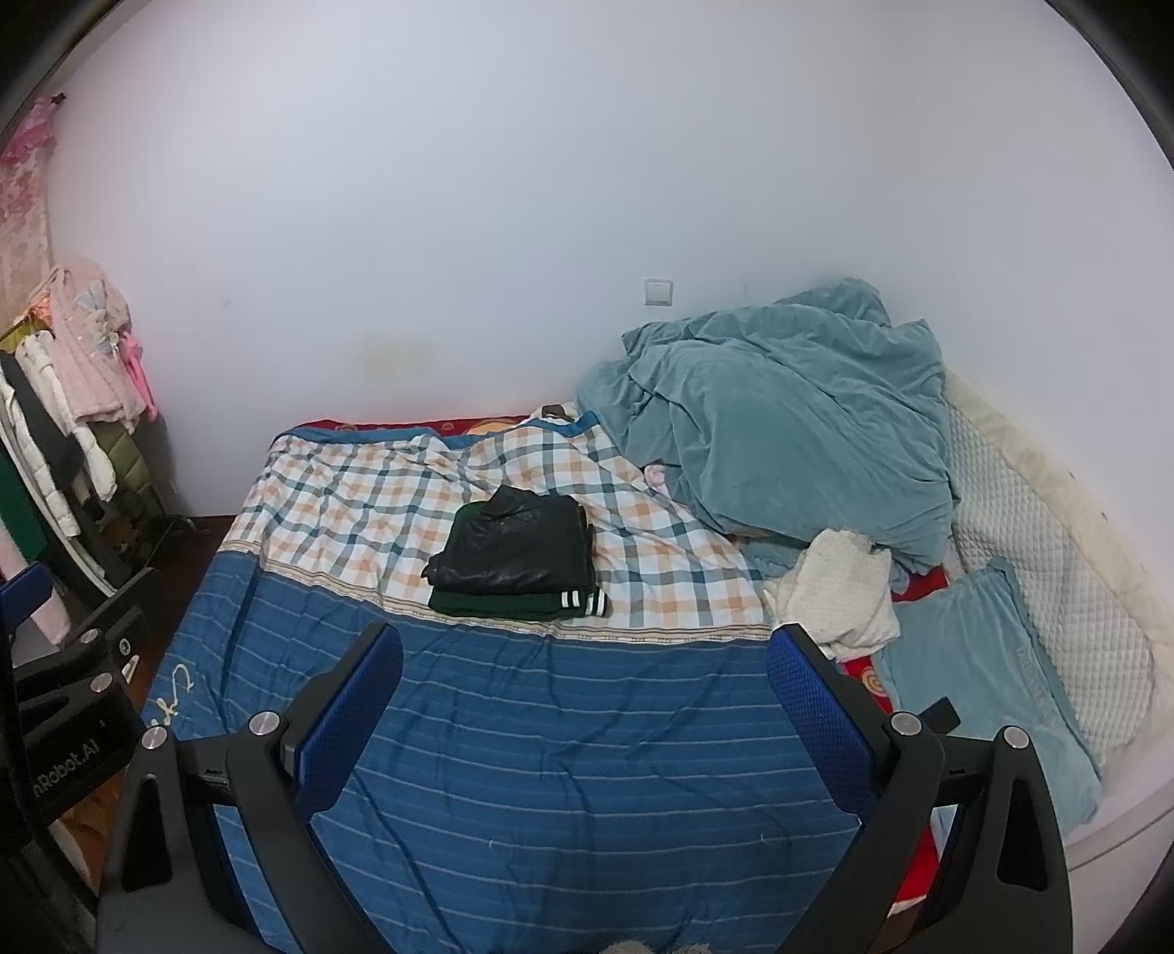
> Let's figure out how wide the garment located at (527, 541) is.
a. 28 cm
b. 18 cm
a.
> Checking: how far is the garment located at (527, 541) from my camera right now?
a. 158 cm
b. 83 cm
b.
